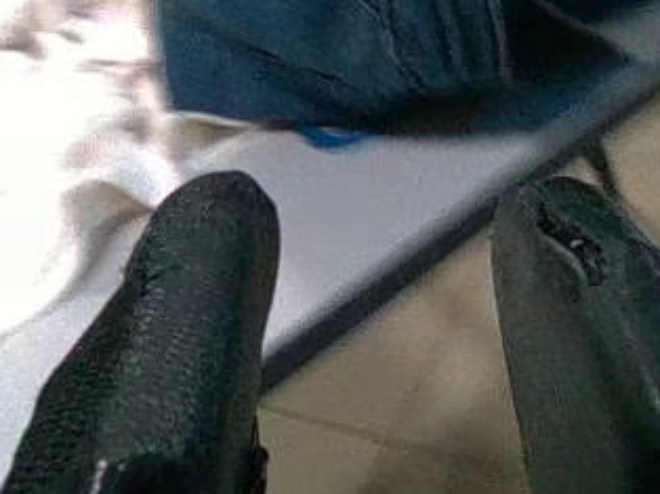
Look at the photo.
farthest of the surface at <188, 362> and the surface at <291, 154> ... The surface at <291, 154>
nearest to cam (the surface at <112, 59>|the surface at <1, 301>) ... The surface at <1, 301>
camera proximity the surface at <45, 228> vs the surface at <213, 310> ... The surface at <213, 310>
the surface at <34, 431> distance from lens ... 6.6 centimetres
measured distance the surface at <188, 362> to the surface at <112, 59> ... 40.4 centimetres
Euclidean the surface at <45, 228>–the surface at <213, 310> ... 29.3 centimetres
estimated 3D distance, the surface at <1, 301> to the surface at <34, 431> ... 28.3 centimetres
